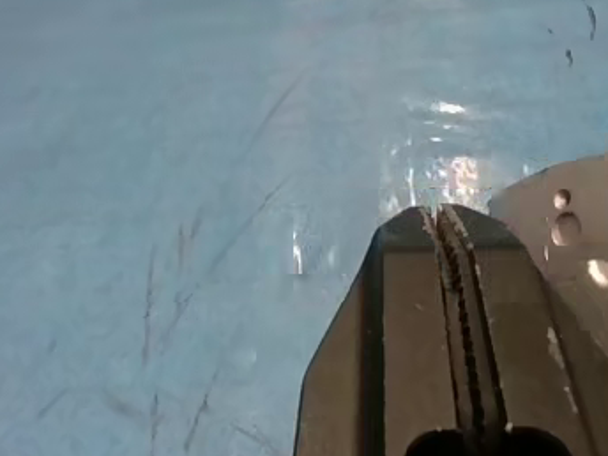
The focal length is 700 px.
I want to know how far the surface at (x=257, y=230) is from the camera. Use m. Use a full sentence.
The surface at (x=257, y=230) lies at roughly 0.239m from the camera.
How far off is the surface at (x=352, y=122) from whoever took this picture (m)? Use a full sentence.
Looking through the camera, the surface at (x=352, y=122) is about 0.272m away.
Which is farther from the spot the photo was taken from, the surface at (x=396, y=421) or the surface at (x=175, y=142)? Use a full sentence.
Seen from the camera, of the surface at (x=396, y=421) and the surface at (x=175, y=142) the further one is the surface at (x=175, y=142).
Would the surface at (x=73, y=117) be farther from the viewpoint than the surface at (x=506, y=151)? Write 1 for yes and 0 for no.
1
